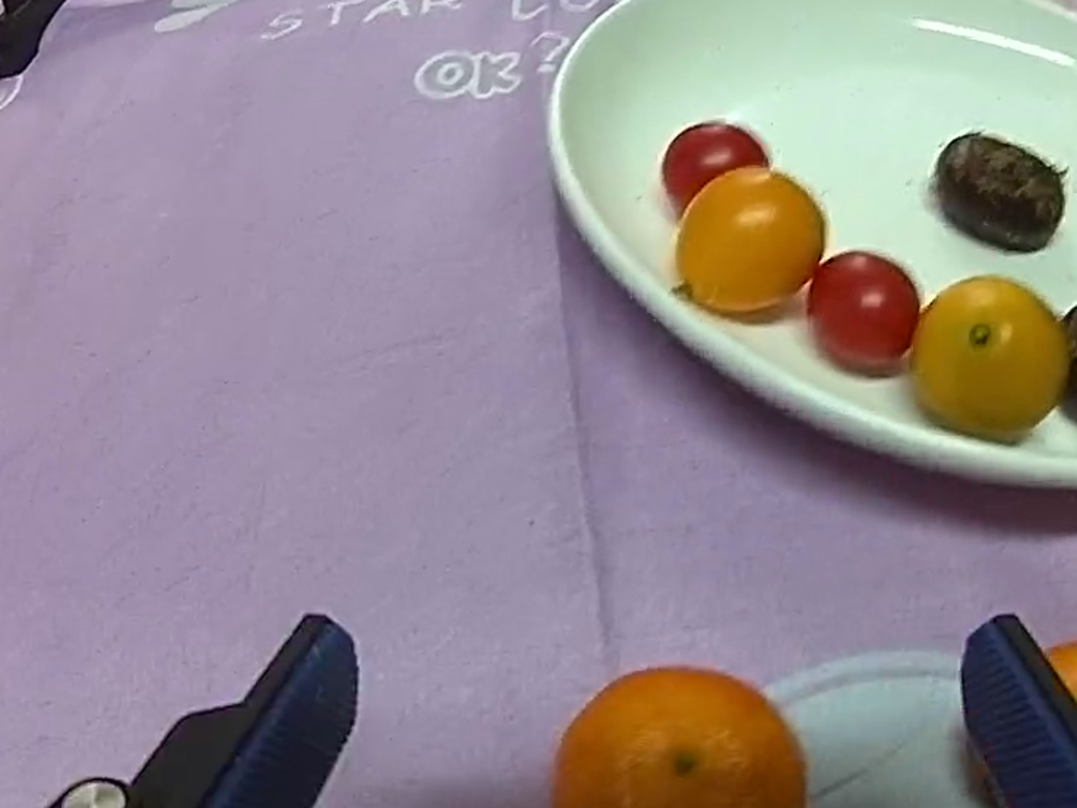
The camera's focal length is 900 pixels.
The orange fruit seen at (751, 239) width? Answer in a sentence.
For the orange fruit seen at (751, 239), the width is 0.037 metres.

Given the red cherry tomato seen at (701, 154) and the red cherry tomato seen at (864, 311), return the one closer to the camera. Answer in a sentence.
Of the red cherry tomato seen at (701, 154) and the red cherry tomato seen at (864, 311), the camera is closer to the red cherry tomato seen at (864, 311).

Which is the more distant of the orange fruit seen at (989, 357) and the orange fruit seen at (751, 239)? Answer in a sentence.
Comparing the orange fruit seen at (989, 357) with the orange fruit seen at (751, 239), the object at greater depth is the orange fruit seen at (751, 239).

